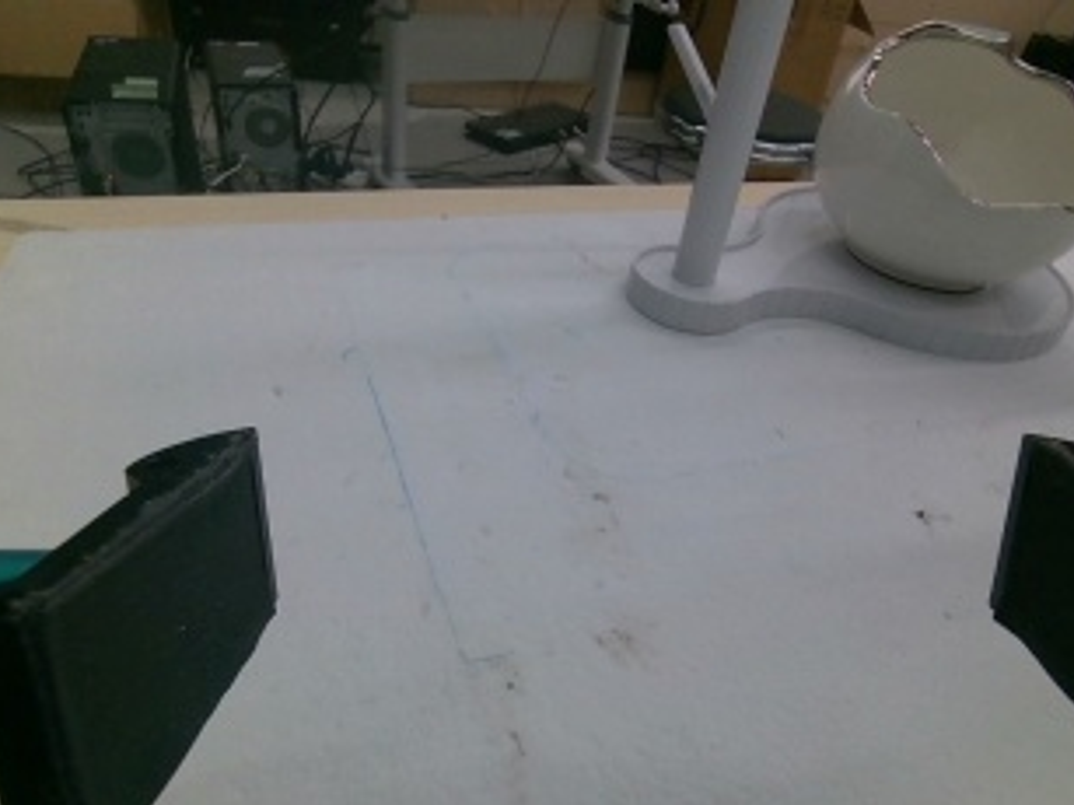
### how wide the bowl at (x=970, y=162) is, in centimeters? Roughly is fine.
12

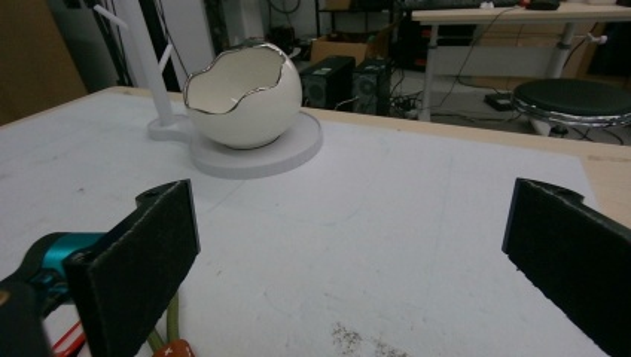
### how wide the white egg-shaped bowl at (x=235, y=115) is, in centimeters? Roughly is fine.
12

